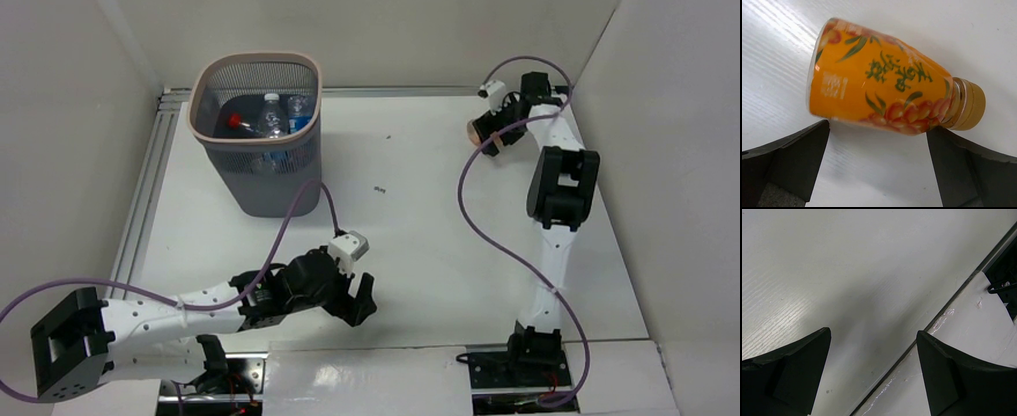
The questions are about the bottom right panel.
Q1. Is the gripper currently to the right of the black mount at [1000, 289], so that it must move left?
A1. no

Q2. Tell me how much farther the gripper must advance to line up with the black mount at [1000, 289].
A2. Along the gripper's pointing direction, the black mount at [1000, 289] lies ahead of the fingertips by 12.7 centimeters.

